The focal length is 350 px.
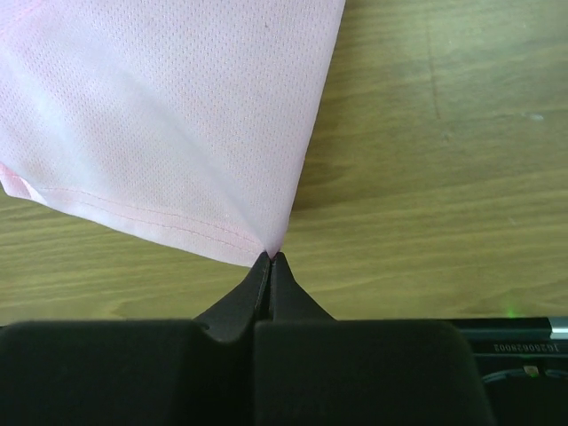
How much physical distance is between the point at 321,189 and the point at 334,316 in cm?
9.9

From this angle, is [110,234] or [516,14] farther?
[110,234]

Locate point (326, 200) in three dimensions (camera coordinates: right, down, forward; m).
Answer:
(0.018, -0.007, 0.161)

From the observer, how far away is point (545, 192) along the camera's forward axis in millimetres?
141

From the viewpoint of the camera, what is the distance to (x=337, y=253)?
183 millimetres

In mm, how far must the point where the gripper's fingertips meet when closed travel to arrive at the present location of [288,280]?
38

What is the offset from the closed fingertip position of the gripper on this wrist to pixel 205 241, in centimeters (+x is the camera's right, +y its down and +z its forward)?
(-3.6, -0.6, 3.1)

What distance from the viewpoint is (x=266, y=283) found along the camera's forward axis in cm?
10.8

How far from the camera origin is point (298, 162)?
141mm

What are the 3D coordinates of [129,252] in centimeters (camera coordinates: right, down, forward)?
(-9.5, 2.3, 20.9)

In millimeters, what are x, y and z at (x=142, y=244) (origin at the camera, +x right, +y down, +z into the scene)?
(-84, 17, 202)

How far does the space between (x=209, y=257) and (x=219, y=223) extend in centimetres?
2.6

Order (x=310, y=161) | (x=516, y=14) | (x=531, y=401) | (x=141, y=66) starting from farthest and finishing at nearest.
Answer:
(x=531, y=401) → (x=310, y=161) → (x=141, y=66) → (x=516, y=14)

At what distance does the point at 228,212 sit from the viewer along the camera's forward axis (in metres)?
0.163

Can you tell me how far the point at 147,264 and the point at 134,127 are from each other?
100mm

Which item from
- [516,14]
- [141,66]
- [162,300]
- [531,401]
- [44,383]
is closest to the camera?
[44,383]

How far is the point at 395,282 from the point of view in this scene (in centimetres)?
19.0

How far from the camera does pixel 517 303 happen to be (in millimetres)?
186

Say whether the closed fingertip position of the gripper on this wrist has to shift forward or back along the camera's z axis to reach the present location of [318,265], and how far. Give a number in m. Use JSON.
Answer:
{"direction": "forward", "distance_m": 0.042}

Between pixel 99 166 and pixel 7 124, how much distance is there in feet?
0.137

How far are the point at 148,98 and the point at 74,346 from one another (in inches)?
4.78

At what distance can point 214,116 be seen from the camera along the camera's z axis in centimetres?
13.4

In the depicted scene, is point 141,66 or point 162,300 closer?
point 141,66

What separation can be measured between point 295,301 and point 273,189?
0.066m

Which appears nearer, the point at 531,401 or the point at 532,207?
the point at 532,207

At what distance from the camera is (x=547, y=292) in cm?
17.8

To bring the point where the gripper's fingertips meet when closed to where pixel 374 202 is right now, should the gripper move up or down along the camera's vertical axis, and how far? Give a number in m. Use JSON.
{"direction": "up", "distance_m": 0.025}
